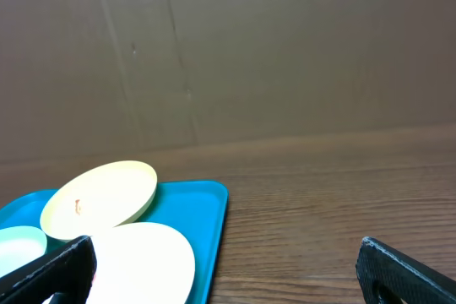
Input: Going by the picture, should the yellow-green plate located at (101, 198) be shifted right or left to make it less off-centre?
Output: right
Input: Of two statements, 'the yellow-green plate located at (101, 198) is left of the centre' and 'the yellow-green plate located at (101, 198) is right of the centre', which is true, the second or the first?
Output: the first
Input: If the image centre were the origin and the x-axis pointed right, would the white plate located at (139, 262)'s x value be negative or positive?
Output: negative
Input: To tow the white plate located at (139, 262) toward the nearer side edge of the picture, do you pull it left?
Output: yes
